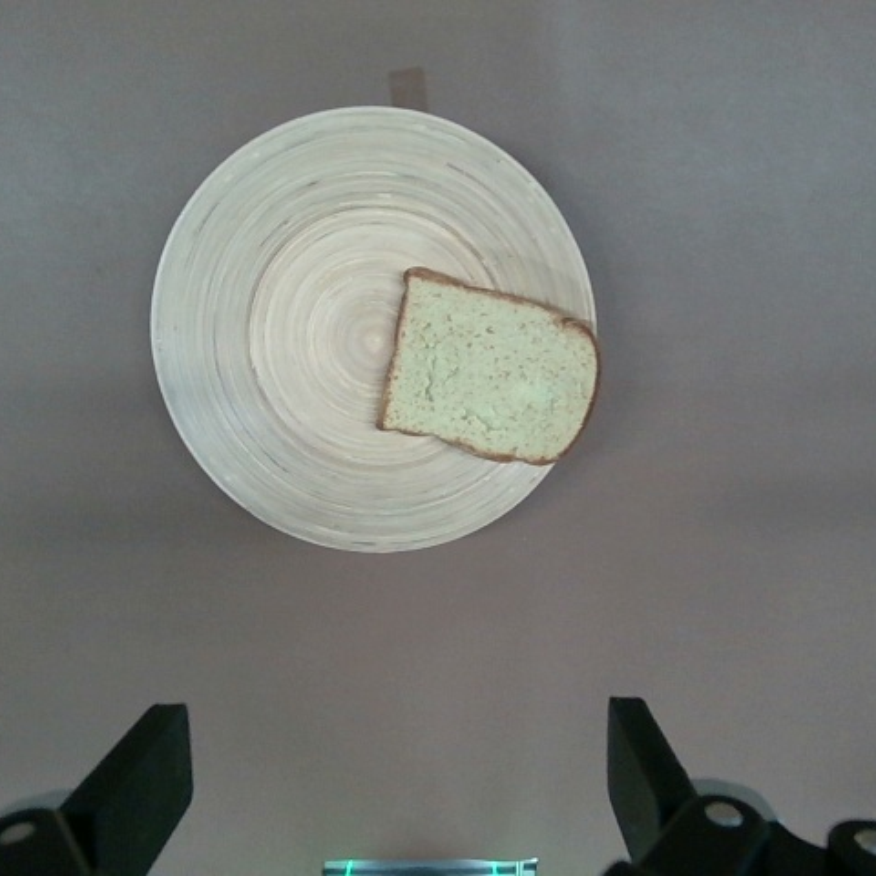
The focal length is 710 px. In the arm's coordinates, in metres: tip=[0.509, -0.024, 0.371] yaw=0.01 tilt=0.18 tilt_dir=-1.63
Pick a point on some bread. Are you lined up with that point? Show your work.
Bread: at (491, 375)
Going straight down, the gripper lands at: (437, 404)
Gap right in the image ≈ 0.037 m
Gap up in the image ≈ 0.022 m
Image right, in the arm's axes = (cos(yaw), sin(yaw)) = (cos(0.01), sin(0.01)) = (1.000, 0.010)
Image up, in the arm's axes = (-sin(yaw), cos(yaw)) = (-0.010, 1.000)
Move = gap right * image right + gap up * image up = 0.037 * (1.000, 0.010) + 0.022 * (-0.010, 1.000) = (0.037, 0.022) m
New position = tip + move = (0.509, -0.024) + (0.037, 0.022) = (0.546, -0.002) m
Distance to move = sqrt(0.037^2 + 0.022^2) = 0.043 m
Lined up (within 0.02 m)? 0.043 >= 0.02, so no
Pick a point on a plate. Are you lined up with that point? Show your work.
Plate: at (289, 250)
Going straight down, the gripper lands at: (437, 404)
Gap right in the image ≈ -0.101 m
Gap up in the image ≈ 0.105 m
Image right, in the arm's axes = (cos(yaw), sin(yaw)) = (cos(0.01), sin(0.01)) = (1.000, 0.010)
Image up, in the arm's axes = (-sin(yaw), cos(yaw)) = (-0.010, 1.000)
Move = gap right * image right + gap up * image up = -0.101 * (1.000, 0.010) + 0.105 * (-0.010, 1.000) = (-0.102, 0.104) m
New position = tip + move = (0.509, -0.024) + (-0.102, 0.104) = (0.407, 0.080) m
Distance to move = sqrt((-0.102)^2 + 0.104^2) = 0.146 m
Lined up (within 0.02 m)? 0.146 >= 0.02, so no
